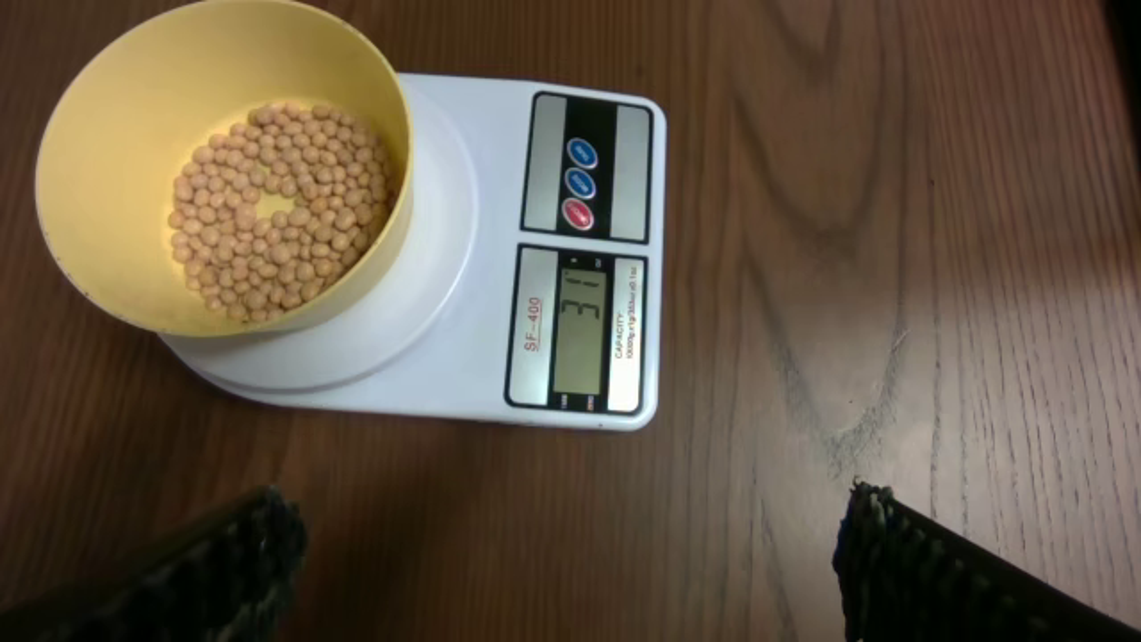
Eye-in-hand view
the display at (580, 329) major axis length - 2.0 in
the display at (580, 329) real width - 0.8 in
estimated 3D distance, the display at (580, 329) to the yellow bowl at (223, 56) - 6.7 in
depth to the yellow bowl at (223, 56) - 8.4 in
